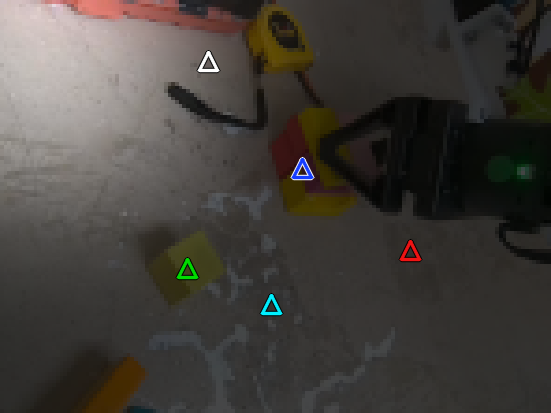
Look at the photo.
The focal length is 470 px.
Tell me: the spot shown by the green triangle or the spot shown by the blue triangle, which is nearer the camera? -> spot shown by the green triangle
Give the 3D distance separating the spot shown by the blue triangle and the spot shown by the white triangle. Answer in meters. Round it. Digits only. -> 0.12
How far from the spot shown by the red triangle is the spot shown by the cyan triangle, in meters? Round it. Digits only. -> 0.19
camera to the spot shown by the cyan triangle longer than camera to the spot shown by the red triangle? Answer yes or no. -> No.
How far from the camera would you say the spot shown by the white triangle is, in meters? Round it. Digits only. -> 0.40
